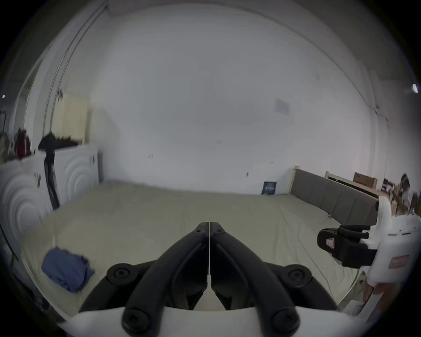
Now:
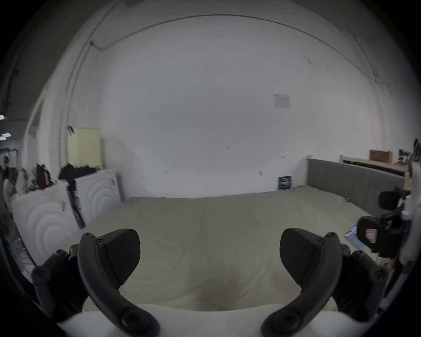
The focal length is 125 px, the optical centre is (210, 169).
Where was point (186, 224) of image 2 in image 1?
[164, 217]
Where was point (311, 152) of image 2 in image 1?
[299, 163]
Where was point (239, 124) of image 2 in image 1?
[234, 122]
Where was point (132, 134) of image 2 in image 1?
[122, 113]
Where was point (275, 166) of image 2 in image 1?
[263, 170]
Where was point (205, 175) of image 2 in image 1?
[190, 167]
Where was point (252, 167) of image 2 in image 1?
[239, 167]
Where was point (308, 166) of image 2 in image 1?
[294, 176]
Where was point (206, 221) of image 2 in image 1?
[186, 217]
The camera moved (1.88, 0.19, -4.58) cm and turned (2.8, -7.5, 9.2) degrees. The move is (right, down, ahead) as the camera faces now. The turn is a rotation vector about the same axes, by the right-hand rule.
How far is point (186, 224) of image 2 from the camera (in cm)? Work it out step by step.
In image 1: (164, 217)
Lens distortion: too large to triangulate
Estimated depth ≈ 70.5 cm
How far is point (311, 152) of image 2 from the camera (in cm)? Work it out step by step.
In image 1: (299, 163)
Lens distortion: too large to triangulate
Estimated depth ≈ 119.2 cm
